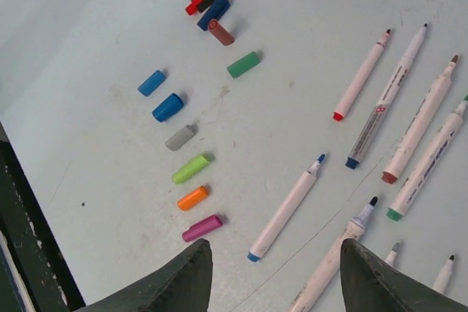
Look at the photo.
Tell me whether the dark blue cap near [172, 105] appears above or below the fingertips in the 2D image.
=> above
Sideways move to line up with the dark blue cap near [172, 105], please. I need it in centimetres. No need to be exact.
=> left by 10 cm
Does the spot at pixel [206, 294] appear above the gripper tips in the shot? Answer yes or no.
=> no
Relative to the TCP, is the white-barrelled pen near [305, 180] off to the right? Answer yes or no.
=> yes
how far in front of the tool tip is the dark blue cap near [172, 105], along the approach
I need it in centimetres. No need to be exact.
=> 24 cm
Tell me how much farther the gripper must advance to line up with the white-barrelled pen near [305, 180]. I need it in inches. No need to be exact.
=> 6 in
